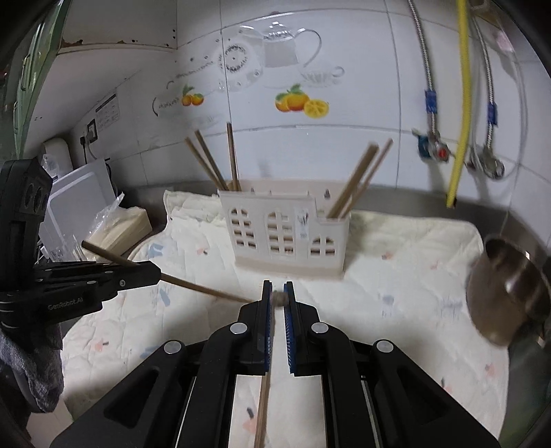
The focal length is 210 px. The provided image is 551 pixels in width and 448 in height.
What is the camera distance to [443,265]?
1.001ft

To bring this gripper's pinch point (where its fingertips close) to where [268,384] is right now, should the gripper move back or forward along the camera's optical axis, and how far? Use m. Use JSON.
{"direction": "forward", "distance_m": 0.062}

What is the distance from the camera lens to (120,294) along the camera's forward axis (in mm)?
315

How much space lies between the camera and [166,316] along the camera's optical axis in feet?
0.927

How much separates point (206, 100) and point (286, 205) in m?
0.316

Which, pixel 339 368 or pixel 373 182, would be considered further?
pixel 373 182

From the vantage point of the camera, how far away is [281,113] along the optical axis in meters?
0.353

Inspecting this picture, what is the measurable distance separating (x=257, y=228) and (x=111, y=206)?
42.3 centimetres

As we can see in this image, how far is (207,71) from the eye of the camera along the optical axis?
0.334m

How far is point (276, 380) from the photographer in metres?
0.195

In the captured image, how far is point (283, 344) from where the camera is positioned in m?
0.233

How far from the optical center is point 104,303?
293 millimetres

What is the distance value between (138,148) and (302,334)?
0.658 m

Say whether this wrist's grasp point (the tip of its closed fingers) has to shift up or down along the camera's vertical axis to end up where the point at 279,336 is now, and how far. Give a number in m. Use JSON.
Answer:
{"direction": "down", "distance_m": 0.089}

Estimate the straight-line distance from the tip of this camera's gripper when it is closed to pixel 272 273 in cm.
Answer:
22.2

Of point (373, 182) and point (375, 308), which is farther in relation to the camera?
point (373, 182)

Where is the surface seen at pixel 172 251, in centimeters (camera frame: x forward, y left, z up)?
(42.5, 22.4, -3.7)

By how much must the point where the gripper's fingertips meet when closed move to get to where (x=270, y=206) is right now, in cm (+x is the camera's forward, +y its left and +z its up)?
(15.4, 0.7, 7.4)

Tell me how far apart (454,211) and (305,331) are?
41.6 centimetres

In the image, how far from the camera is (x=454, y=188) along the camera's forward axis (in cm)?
28.9

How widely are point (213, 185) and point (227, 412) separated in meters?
0.455

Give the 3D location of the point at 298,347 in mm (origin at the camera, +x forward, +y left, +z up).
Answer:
(74, -9, -44)

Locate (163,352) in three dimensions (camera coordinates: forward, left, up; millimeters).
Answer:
(61, 41, -43)

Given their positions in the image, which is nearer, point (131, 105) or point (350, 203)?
point (350, 203)

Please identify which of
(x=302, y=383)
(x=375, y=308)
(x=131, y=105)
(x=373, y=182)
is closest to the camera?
(x=302, y=383)

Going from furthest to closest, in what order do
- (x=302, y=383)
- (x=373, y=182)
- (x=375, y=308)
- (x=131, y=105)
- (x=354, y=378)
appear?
(x=131, y=105)
(x=373, y=182)
(x=375, y=308)
(x=302, y=383)
(x=354, y=378)

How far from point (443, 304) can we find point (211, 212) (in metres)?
0.482
